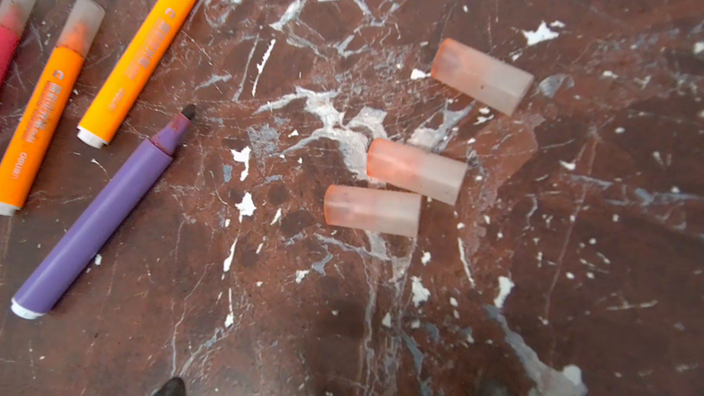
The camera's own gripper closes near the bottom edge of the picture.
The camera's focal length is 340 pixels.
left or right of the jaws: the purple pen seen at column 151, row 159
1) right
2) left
2
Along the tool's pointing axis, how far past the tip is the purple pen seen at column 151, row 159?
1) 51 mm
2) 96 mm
2
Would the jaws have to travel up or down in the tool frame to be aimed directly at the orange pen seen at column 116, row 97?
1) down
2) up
2
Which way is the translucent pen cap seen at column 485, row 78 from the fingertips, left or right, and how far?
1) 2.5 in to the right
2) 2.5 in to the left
1
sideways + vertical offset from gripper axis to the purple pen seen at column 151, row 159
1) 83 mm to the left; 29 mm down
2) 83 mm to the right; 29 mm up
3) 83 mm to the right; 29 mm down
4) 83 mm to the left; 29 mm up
4
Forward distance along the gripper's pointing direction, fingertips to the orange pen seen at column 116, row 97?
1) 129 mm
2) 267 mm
1
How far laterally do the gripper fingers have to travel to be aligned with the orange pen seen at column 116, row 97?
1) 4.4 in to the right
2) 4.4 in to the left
2
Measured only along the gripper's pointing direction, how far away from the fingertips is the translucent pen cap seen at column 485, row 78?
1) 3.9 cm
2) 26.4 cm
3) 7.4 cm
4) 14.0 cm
3
